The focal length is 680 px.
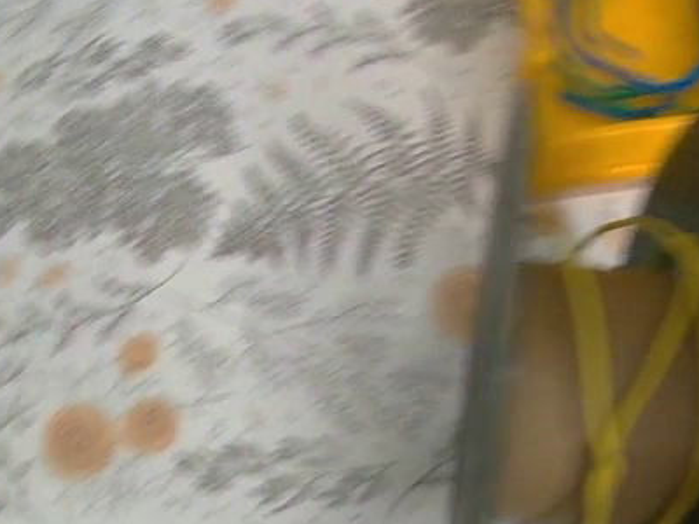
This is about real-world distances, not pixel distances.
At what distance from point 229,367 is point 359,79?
0.561 ft

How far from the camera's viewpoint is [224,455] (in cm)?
33.9

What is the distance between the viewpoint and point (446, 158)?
0.364 meters

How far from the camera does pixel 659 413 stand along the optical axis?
0.589ft

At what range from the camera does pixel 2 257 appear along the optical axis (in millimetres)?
382

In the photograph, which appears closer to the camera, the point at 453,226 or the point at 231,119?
the point at 453,226

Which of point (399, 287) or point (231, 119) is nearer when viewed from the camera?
point (399, 287)

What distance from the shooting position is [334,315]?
35.0 cm

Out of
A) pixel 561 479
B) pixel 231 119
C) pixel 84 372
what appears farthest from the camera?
pixel 231 119

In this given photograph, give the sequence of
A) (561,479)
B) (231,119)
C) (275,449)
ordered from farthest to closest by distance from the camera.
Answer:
(231,119)
(275,449)
(561,479)

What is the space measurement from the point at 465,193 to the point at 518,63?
0.254ft

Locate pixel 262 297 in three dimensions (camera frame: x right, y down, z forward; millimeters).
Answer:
(-45, 19, 357)

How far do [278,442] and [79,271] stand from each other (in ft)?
0.480

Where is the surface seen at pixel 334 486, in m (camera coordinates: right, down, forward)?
(-0.007, 0.111, 0.329)

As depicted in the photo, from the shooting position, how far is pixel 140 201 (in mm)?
380

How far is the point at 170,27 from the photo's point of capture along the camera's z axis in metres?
0.404

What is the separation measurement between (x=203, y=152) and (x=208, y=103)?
0.029 meters

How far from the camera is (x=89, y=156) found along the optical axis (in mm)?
390

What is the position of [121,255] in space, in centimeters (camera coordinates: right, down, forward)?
(-12.5, -0.3, 37.3)

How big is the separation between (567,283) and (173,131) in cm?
25.9

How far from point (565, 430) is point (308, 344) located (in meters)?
0.184

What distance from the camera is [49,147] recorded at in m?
0.395

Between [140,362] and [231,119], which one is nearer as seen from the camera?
[140,362]
